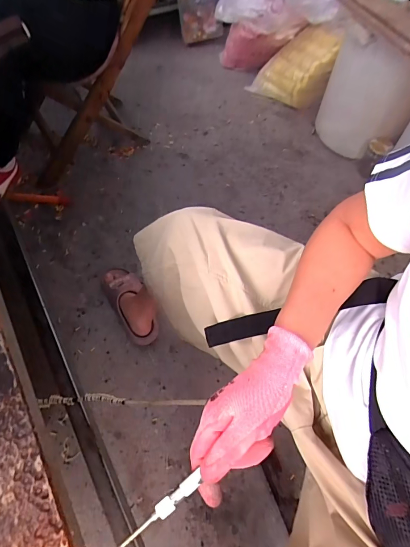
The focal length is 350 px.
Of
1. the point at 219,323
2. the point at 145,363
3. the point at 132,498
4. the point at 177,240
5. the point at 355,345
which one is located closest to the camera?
the point at 355,345

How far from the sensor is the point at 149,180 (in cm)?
116.4

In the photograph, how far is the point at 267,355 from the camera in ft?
1.061

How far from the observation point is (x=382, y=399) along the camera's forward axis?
0.356 meters

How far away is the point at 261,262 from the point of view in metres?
0.550

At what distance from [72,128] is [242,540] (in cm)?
126.5

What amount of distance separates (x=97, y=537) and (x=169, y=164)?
1.038m

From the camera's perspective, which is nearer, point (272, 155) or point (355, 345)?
point (355, 345)

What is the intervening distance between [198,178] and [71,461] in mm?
884

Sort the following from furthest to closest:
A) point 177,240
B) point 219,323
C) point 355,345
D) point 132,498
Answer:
point 132,498 > point 177,240 > point 219,323 > point 355,345

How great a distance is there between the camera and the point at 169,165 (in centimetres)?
119.5

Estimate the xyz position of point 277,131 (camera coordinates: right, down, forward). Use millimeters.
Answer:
(276, -542, 1336)

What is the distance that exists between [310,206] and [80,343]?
2.765 ft

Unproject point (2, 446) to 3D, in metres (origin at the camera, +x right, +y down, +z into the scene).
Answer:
(-0.195, 0.166, 0.338)

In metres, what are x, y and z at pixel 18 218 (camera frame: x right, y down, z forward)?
(-0.583, -0.172, 1.097)

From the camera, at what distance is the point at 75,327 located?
94.7 cm

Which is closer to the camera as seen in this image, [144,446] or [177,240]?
[177,240]

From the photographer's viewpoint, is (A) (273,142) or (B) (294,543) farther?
(A) (273,142)

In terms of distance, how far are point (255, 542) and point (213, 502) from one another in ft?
2.042

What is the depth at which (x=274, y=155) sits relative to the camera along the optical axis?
1.291 meters

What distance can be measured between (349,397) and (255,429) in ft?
0.551

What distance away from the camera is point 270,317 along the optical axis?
0.499m

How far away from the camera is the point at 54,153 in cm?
126.8
